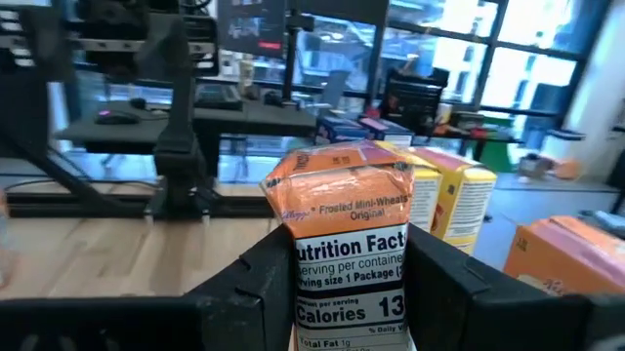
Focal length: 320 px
Checking the spot at pixel (349, 84) against the spot at pixel (491, 124), the farther from the camera turns out to be the spot at pixel (349, 84).
The camera depth at the spot at pixel (454, 21) is twelve feet.
Measured point to point, the spot at pixel (85, 55) and the spot at pixel (438, 331) are one foot apart.
Between the spot at pixel (599, 25) and the spot at pixel (49, 34), the one that lies farther from the camera is the spot at pixel (599, 25).
